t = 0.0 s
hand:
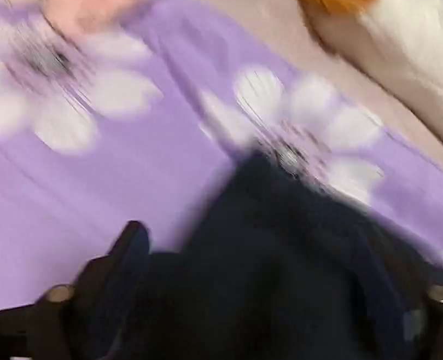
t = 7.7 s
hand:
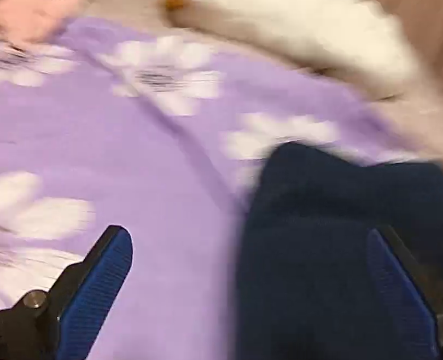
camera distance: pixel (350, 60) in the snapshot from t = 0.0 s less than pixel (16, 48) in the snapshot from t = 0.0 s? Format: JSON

{"value": false}

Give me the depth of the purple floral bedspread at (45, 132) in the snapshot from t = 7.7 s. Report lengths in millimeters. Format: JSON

{"value_mm": 406}

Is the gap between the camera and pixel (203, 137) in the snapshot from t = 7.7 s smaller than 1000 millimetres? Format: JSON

{"value": true}

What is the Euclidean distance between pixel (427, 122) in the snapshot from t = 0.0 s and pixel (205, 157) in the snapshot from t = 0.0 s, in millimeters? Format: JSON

{"value_mm": 292}

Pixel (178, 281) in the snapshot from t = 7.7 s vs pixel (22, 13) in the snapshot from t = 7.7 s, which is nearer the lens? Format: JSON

{"value": "pixel (178, 281) in the snapshot from t = 7.7 s"}

